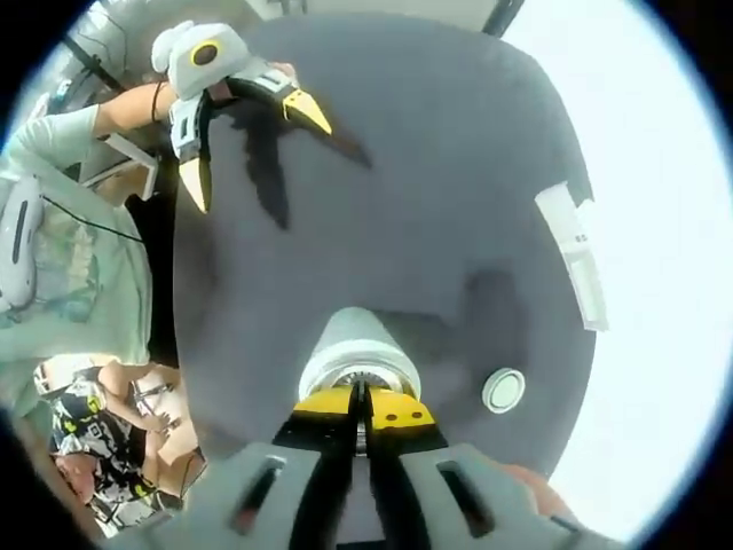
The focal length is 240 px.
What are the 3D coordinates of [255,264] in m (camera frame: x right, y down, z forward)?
(-0.118, -0.011, 0.246)

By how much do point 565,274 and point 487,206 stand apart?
17.4 centimetres

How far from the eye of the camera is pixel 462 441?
25.5 centimetres

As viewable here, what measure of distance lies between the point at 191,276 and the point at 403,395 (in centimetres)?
27.3

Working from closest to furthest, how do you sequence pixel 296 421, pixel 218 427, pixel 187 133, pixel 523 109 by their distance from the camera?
pixel 296 421 → pixel 187 133 → pixel 218 427 → pixel 523 109

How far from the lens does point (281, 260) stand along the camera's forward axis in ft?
0.815

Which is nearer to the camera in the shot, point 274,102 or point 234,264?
point 274,102

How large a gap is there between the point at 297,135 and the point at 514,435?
1.743 ft

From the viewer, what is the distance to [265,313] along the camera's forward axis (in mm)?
246

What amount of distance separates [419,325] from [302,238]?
6.21 inches

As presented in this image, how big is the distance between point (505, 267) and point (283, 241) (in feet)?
0.872

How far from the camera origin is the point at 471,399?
258 millimetres

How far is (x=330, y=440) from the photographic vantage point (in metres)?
0.061

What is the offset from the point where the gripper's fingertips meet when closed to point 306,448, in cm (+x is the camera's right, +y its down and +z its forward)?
(-2.8, -0.4, -7.1)

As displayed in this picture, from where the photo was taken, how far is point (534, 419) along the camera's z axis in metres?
0.265

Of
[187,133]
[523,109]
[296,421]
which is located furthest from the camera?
[523,109]

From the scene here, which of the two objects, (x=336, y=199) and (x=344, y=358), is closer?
(x=344, y=358)

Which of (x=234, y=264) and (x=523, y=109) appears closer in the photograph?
(x=234, y=264)

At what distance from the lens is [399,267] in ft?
0.843

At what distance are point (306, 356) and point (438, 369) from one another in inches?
5.91

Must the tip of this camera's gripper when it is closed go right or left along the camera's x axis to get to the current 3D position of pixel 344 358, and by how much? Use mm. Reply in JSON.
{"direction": "left", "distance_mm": 21}

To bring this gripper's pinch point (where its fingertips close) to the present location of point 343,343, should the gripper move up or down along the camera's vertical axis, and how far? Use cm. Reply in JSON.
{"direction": "up", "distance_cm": 2.2}

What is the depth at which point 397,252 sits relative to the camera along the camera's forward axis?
0.844 ft

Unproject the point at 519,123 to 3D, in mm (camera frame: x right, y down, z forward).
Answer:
(255, -248, 278)

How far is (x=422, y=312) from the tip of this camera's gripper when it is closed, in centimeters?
14.0

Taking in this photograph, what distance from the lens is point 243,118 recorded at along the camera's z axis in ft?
0.816

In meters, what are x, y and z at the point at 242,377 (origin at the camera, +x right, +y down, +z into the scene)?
(-0.144, 0.122, 0.240)
